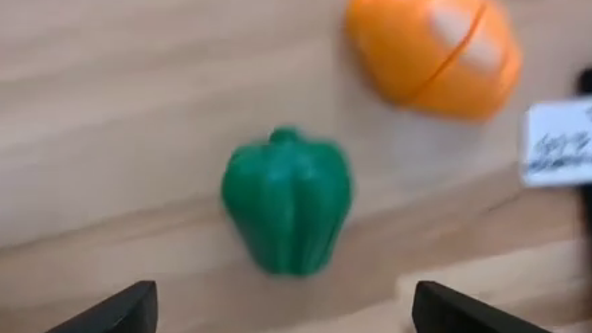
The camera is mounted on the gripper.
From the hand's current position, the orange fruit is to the right.
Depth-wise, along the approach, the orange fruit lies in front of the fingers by 6.6 centimeters.
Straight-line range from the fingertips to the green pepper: 4.8 centimeters.
